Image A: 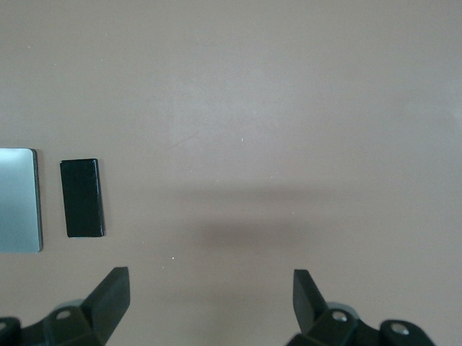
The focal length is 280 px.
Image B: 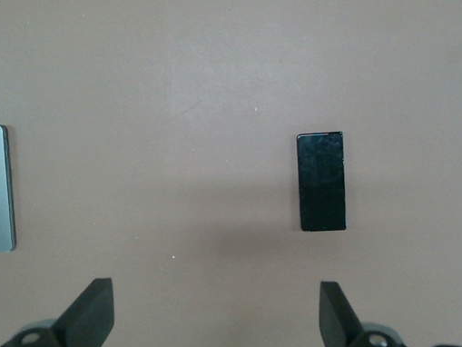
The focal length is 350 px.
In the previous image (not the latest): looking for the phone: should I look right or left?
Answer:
left
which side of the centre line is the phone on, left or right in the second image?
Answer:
right
